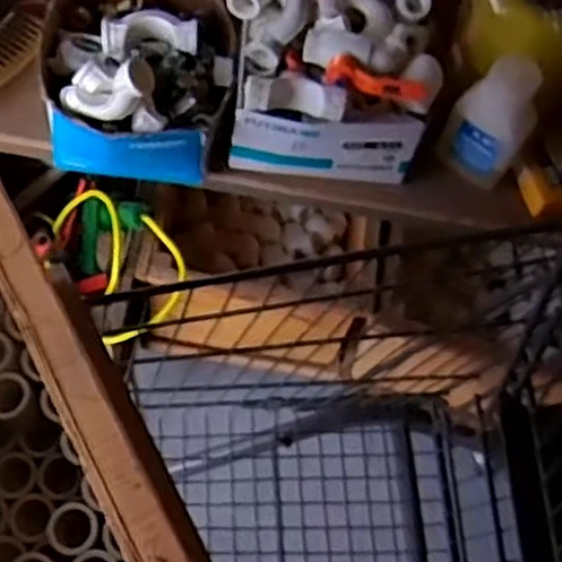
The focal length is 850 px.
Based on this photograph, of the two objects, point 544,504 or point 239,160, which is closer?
point 544,504

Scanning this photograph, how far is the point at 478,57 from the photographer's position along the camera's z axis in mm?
968

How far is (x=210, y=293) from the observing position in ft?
4.340

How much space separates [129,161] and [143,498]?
623 mm

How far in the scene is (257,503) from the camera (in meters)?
0.930

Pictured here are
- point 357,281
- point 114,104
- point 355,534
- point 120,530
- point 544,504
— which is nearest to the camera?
point 120,530

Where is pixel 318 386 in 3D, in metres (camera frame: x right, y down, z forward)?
(0.040, 0.115, 0.933)

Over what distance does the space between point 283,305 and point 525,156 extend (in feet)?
1.526

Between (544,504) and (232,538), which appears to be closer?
(544,504)

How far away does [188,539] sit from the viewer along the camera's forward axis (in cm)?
56.1

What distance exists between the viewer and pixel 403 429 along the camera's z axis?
103.7cm

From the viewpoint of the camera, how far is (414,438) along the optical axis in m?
1.050

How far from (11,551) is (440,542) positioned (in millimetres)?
571

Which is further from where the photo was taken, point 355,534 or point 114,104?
point 355,534

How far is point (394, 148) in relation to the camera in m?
0.941

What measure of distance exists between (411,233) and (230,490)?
46.8 cm

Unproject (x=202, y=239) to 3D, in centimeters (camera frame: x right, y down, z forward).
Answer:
(-12.2, -6.5, 133.0)

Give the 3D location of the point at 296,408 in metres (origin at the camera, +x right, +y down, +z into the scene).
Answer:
(0.018, 0.148, 0.985)

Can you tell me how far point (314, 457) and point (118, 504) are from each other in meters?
0.661

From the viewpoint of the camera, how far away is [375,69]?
0.900 metres

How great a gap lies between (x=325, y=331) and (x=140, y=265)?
275 mm

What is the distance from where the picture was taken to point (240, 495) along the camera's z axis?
927 mm

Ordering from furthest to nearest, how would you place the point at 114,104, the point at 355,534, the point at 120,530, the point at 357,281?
the point at 357,281, the point at 355,534, the point at 114,104, the point at 120,530
